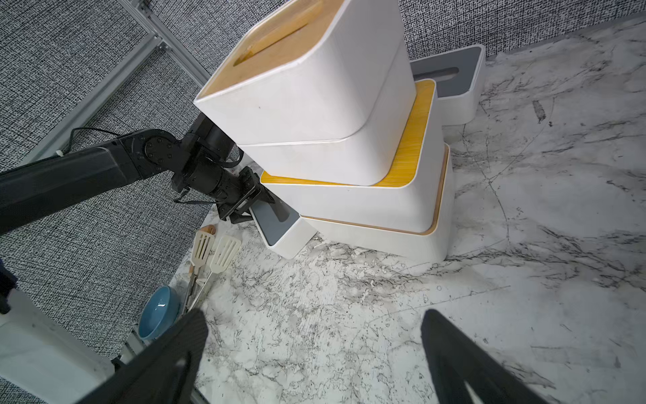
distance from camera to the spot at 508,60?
approx. 0.432 m
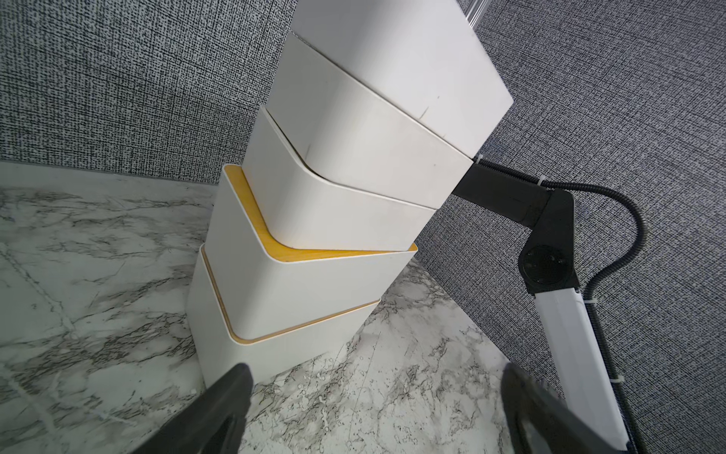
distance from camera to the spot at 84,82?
approx. 0.360 m
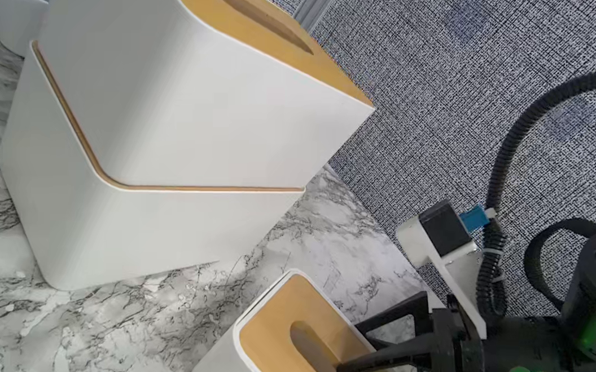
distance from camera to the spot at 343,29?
approx. 0.850 m
